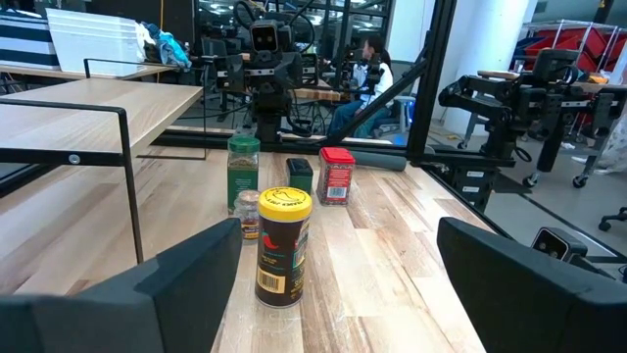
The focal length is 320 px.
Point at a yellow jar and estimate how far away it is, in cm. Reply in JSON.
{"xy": [284, 244], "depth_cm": 28.3}
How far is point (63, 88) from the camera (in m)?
0.463
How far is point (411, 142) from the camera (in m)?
0.785
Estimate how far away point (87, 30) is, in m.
2.024
